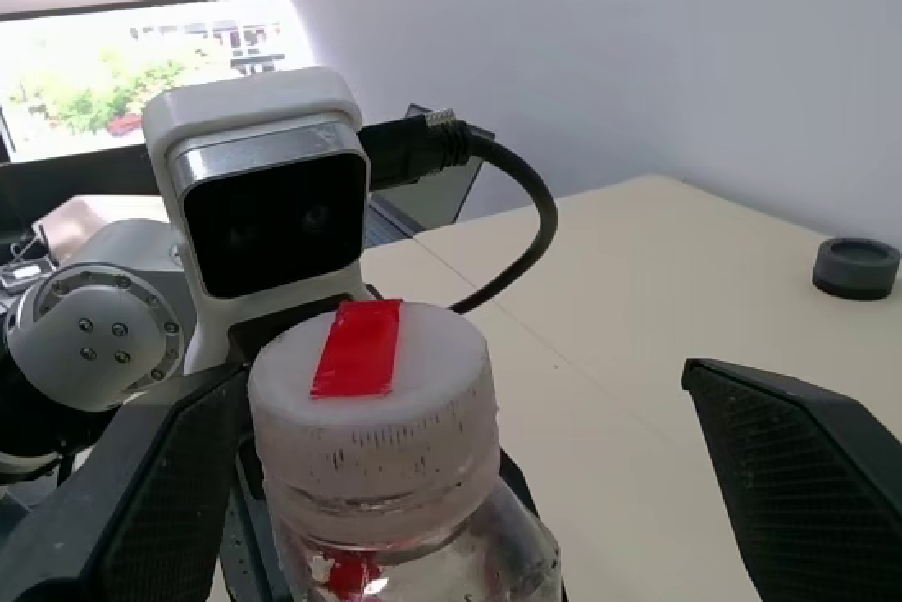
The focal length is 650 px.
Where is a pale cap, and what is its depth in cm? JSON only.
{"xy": [437, 391], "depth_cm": 9.1}
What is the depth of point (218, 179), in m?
0.132
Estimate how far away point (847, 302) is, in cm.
57.8
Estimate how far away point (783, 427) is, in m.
0.077
